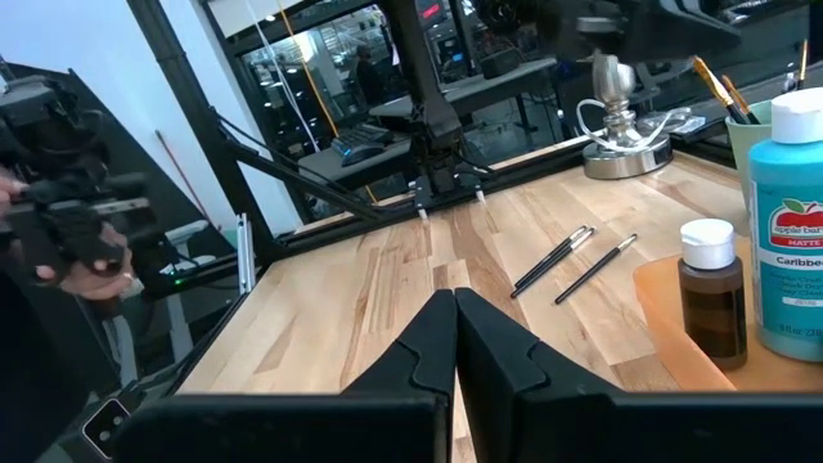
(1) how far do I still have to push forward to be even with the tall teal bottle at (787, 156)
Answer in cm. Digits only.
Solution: 12.3
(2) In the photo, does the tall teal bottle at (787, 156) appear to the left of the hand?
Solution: No.
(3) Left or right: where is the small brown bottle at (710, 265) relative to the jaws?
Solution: right
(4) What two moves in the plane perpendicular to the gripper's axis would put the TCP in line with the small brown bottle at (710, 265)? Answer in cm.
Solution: 16.2 right / 5.0 down
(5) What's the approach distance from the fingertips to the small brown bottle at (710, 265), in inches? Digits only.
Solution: 5.1
